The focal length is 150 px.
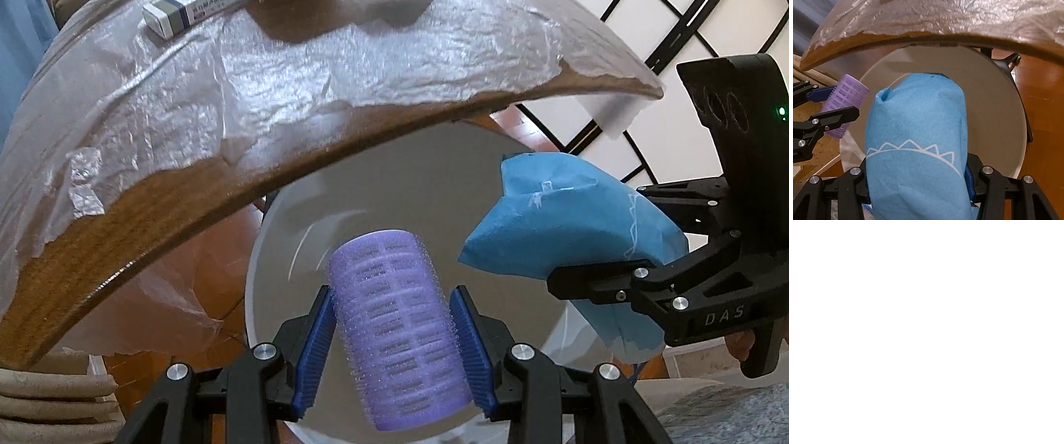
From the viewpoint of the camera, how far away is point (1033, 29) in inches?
2.92

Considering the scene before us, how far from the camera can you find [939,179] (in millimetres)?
64

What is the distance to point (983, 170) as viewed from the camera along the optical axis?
7.6 centimetres

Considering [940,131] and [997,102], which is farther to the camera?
[997,102]

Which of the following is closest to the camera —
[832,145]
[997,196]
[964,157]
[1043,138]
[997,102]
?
[997,196]

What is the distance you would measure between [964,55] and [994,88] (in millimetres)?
58

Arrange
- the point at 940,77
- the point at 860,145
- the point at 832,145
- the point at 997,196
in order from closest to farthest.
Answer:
the point at 997,196 → the point at 940,77 → the point at 860,145 → the point at 832,145

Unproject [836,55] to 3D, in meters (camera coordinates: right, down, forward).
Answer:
(-0.126, -0.075, 0.160)

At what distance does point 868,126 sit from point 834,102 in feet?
0.241

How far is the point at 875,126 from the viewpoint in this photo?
0.261ft

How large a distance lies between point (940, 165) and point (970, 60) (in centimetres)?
14.7

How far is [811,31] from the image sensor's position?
0.564 metres

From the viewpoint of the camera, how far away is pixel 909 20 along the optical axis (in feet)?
0.386

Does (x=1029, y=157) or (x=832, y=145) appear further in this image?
(x=832, y=145)

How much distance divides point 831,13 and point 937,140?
15.19 inches

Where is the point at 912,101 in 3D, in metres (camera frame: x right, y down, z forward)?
(-0.009, -0.005, 0.083)

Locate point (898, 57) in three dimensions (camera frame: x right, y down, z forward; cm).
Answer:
(-5.0, -8.9, 22.9)

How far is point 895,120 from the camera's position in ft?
0.251

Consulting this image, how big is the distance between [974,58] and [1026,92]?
0.839m

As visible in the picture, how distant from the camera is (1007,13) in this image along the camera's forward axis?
0.085m

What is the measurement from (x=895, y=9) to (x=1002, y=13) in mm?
111

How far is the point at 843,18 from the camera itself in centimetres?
18.2

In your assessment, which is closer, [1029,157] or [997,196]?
[997,196]
